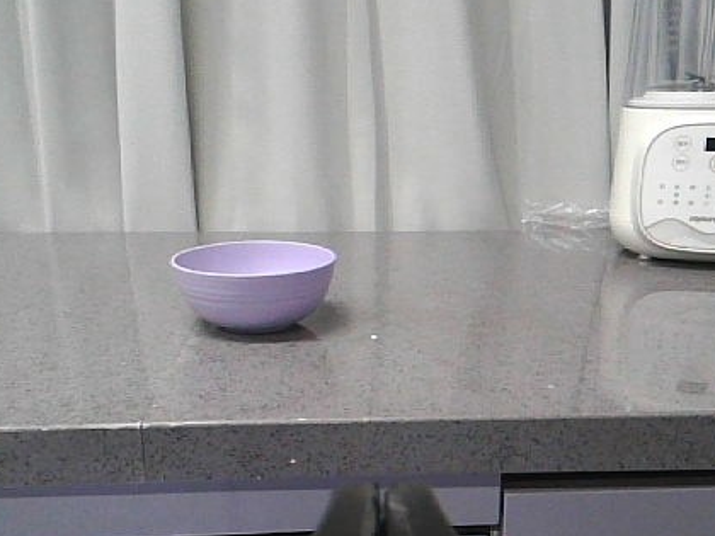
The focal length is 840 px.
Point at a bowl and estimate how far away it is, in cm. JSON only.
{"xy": [251, 286], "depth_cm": 63.8}
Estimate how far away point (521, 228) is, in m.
1.148
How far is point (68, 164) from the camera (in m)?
1.089
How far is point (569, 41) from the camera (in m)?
1.094
